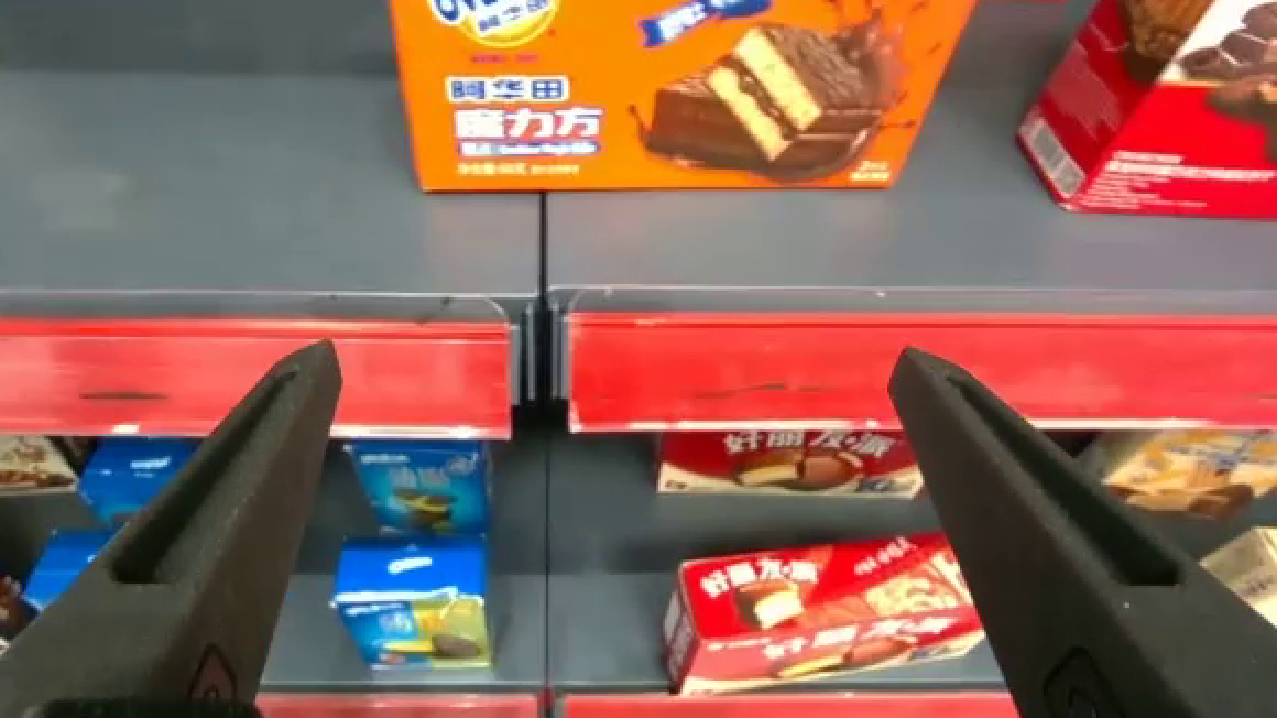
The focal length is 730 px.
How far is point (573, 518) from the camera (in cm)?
62.5
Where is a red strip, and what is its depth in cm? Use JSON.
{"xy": [672, 368], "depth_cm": 23.4}
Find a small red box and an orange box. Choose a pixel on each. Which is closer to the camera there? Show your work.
Small red box: pixel (833, 608), depth ≈ 47.3 cm
Orange box: pixel (584, 91), depth ≈ 23.4 cm
Depths: 23.4 < 47.3
Answer: orange box
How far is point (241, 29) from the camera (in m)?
0.334
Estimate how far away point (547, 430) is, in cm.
67.7
